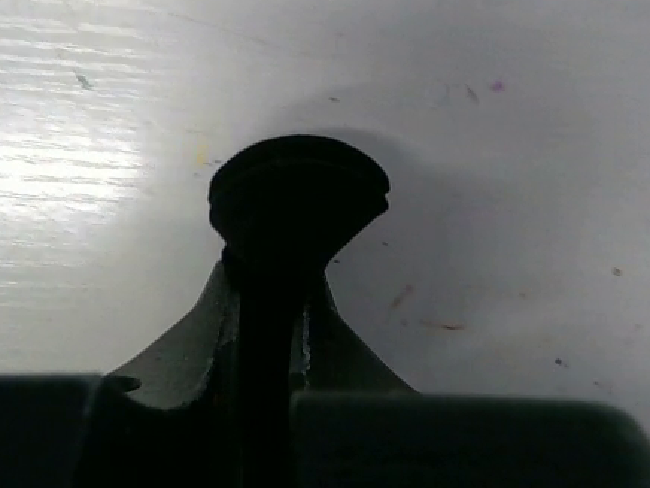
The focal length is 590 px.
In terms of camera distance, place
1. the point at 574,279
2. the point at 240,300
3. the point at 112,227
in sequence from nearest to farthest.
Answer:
the point at 240,300
the point at 112,227
the point at 574,279

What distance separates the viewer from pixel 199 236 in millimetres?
147

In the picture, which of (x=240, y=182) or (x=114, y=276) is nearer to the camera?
(x=240, y=182)

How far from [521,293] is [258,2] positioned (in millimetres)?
105

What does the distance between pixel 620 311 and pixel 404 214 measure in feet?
0.241

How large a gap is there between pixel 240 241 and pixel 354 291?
0.046 m

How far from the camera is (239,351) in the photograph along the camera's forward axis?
9.0cm

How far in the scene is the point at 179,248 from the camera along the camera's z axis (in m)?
0.148

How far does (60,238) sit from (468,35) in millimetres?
111

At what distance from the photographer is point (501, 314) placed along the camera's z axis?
168 mm

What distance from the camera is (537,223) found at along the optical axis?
0.158m

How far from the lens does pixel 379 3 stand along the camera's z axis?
130 millimetres

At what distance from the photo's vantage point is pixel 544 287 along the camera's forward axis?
16.6 centimetres

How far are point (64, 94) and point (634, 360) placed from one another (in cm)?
17.5

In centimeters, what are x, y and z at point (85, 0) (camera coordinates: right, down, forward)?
(-5.2, -5.3, 12.2)

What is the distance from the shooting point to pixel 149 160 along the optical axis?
0.452 feet

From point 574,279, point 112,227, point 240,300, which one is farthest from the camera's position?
point 574,279

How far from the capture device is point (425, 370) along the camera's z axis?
0.173 meters

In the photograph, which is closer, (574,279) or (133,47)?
(133,47)

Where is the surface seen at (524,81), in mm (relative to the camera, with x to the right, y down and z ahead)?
(48, -40, 141)

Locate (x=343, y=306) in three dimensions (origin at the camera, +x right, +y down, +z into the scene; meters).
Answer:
(0.005, 0.017, 0.161)

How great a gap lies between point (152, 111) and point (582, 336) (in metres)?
0.135

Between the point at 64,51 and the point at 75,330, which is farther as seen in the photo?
the point at 75,330
